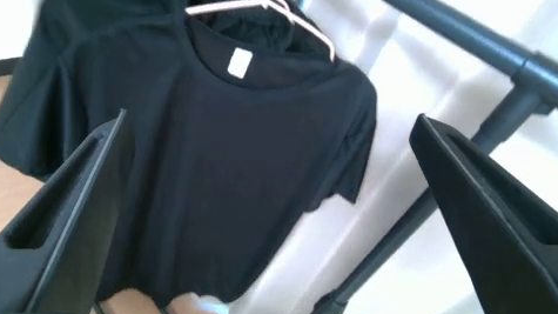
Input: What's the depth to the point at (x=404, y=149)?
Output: 61.2 centimetres
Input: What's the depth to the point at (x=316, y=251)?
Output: 82.5 centimetres
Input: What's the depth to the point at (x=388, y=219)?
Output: 66.8 centimetres
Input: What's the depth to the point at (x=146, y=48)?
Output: 48.8 centimetres
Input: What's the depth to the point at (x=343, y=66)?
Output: 54.6 centimetres
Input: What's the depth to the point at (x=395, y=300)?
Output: 72.9 centimetres
